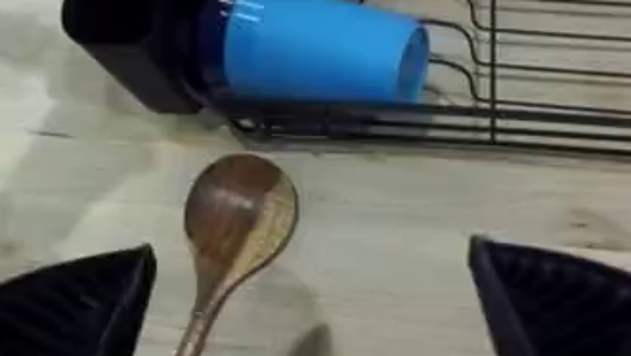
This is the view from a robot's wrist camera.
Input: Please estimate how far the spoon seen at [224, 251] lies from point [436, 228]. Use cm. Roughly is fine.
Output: 14 cm.
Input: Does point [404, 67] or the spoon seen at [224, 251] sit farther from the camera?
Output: The spoon seen at [224, 251].
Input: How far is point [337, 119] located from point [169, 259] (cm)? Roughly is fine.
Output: 14 cm.
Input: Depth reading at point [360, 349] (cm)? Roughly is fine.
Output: 43 cm.
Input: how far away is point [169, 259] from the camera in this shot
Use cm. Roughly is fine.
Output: 45 cm.
